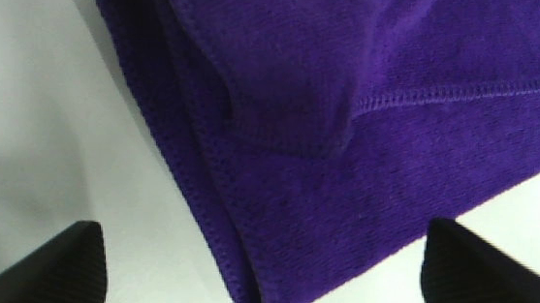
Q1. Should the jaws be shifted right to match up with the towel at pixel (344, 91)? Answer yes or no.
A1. Yes.

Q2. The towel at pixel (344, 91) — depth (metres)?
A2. Approx. 0.148 meters.

